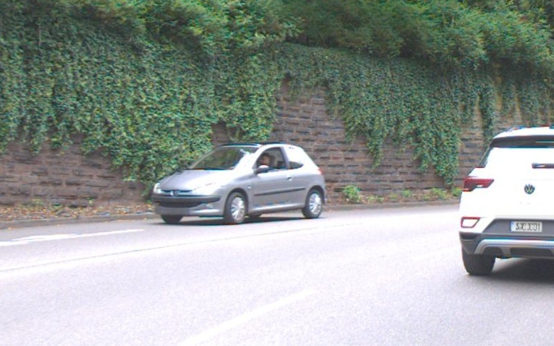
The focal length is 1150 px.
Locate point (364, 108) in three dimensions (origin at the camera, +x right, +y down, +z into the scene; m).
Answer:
(2.25, -1.55, 29.15)

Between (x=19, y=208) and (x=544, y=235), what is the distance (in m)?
12.8

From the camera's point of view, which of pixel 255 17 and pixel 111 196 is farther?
pixel 255 17

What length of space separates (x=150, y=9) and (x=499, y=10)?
14185 millimetres

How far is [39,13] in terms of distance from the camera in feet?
71.7

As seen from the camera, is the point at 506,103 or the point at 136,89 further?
the point at 506,103

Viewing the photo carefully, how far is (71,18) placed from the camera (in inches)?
897

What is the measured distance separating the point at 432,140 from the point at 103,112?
11.1 m

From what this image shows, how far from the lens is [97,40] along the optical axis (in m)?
23.2

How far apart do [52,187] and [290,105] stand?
7.38 m

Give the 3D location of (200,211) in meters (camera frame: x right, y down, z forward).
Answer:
(-1.34, 0.64, 20.31)

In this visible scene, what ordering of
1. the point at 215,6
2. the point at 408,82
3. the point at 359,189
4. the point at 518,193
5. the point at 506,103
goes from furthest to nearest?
the point at 506,103
the point at 408,82
the point at 359,189
the point at 215,6
the point at 518,193

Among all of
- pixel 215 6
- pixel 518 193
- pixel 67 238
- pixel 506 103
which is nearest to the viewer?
pixel 518 193

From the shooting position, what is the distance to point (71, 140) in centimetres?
2239

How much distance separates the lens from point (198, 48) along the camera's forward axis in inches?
1005

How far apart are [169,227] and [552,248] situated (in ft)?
30.7

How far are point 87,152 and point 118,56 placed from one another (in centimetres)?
205

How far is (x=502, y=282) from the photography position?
38.0 ft

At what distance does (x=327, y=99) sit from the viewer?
93.7 feet

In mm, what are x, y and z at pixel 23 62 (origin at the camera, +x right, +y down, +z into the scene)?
(-4696, -1971, 21518)

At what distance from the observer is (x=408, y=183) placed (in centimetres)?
3046

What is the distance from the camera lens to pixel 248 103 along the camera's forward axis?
26.4 m

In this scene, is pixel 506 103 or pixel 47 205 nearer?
pixel 47 205
